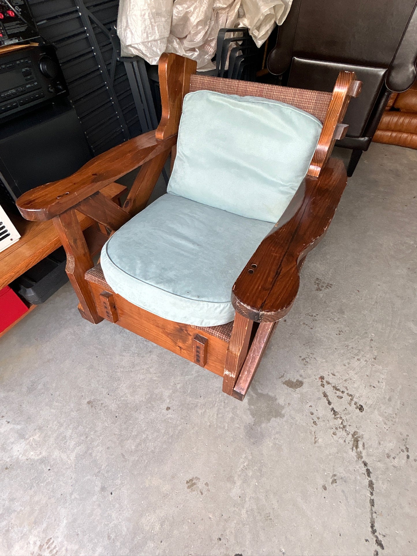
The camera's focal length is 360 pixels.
Can I get the width of the wooden peg joint at (200, 350)?
0.04 m.
In the real world, how wide is the light blue seat cushion at (181, 259)?
0.53 m.
Which sits closer to the camera, the light blue back cushion at (242, 153) or the wooden plank at (288, 247), in this frame?
The wooden plank.
What's the actual width across the light blue back cushion at (242, 153)?
0.53 m.
